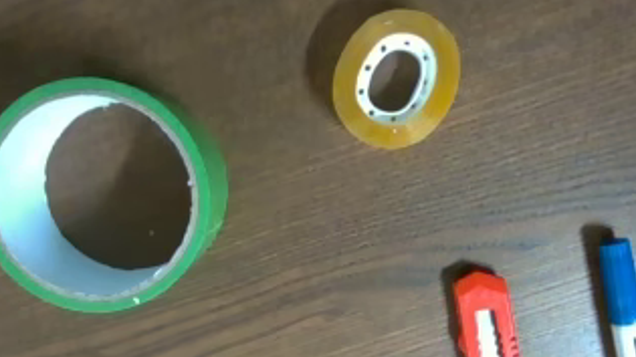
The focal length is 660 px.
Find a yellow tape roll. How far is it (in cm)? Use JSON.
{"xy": [402, 31], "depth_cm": 27.1}
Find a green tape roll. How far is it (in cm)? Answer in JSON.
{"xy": [87, 285], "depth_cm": 26.3}
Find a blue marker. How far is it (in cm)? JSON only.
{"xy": [616, 251], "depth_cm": 29.3}
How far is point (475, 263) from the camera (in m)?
0.304
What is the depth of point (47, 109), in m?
0.250
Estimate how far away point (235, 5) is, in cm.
28.7
